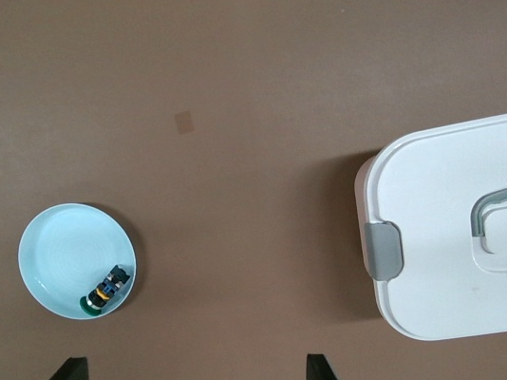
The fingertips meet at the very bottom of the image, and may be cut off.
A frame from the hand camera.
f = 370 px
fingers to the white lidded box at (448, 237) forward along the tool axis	9.0 inches
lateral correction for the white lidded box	right
